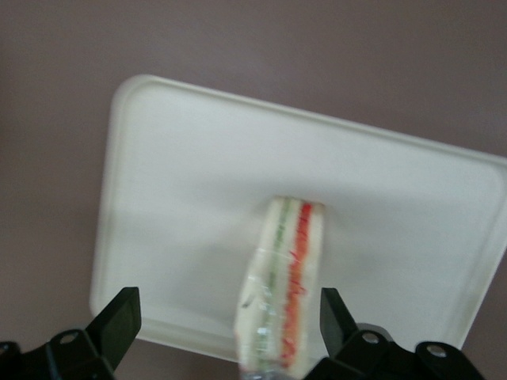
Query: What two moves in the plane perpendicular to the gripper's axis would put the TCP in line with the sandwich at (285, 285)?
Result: It's 1.4 inches to the right and 1.2 inches down.
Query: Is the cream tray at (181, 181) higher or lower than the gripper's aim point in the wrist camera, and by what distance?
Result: That's 1.6 inches up, gripper frame.
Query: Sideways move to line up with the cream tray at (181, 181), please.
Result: Maybe 2.3 inches to the left.
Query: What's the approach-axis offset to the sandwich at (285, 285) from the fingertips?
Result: Roughly 2.8 inches.
